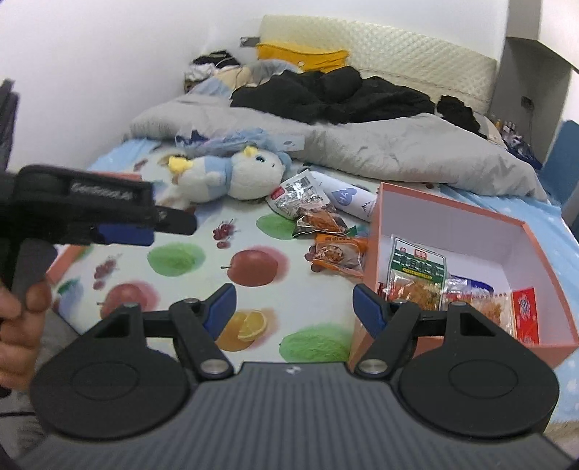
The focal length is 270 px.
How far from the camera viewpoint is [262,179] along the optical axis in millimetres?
535

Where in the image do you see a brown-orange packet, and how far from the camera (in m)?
(320, 221), 0.510 m

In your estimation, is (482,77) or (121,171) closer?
(121,171)

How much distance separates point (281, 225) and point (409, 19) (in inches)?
75.20

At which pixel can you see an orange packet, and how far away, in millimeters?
[338, 254], 437 millimeters

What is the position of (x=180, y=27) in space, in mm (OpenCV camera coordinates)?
(-767, -1425, 1352)

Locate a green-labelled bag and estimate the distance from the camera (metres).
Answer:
(418, 272), 0.379 metres

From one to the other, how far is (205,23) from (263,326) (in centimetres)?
224.1

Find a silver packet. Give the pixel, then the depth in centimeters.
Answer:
(298,197), 55.5 centimeters

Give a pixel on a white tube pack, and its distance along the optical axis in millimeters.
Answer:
(349, 197), 538 millimeters

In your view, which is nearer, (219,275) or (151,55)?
(219,275)

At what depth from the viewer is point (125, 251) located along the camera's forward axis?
43.9 cm

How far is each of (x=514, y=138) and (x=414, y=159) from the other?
5.480ft

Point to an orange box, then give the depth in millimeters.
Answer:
(473, 217), 433 millimeters

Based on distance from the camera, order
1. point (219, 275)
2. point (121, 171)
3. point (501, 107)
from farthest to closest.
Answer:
point (501, 107) → point (121, 171) → point (219, 275)

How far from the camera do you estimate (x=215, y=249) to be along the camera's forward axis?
18.52 inches

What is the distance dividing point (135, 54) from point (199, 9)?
29.65 inches

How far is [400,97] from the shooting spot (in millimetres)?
830

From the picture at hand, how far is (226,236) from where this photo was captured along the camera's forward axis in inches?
19.67

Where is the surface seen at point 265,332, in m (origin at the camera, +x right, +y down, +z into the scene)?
(-0.032, 0.132, 0.351)

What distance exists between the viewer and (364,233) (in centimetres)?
52.5

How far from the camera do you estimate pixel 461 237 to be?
46.5cm

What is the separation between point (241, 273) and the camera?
1.418ft
